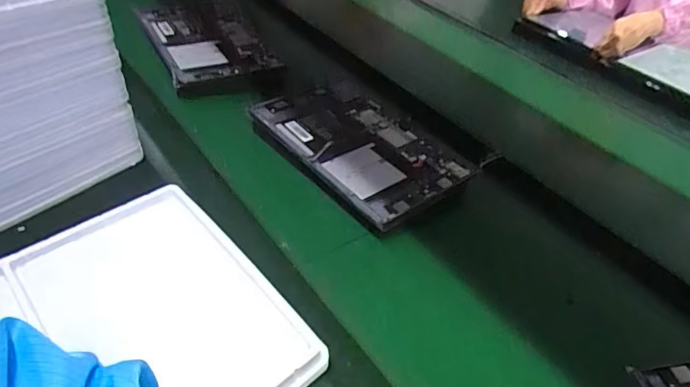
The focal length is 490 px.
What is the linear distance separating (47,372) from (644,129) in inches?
36.24

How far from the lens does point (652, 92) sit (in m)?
0.834

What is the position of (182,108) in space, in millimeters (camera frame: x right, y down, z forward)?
(-221, -116, 660)

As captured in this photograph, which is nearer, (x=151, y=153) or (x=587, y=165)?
(x=151, y=153)

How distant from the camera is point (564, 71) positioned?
90.0cm

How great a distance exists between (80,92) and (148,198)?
0.120 meters

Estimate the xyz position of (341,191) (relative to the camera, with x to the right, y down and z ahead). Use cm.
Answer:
(-0.4, -0.2, 53.8)

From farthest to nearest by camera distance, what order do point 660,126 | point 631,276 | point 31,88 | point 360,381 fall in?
point 660,126
point 631,276
point 31,88
point 360,381

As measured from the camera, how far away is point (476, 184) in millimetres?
622

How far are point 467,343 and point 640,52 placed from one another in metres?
0.853

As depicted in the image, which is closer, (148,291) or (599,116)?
(148,291)

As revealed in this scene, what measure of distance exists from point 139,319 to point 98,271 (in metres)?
0.057

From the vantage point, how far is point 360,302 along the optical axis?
451 mm

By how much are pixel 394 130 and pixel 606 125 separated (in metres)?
0.488

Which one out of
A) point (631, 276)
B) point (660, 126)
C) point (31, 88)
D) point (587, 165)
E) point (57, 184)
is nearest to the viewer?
point (31, 88)

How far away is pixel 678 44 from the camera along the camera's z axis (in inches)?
35.28

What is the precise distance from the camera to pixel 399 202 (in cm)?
52.7

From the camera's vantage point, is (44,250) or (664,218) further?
(664,218)

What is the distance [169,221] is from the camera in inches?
17.95

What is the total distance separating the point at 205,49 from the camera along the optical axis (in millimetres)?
729

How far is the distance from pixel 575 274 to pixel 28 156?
1.948ft

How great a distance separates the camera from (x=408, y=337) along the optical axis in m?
0.427

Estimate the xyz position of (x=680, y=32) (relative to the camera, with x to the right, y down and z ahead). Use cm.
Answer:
(60.3, -29.0, 87.3)
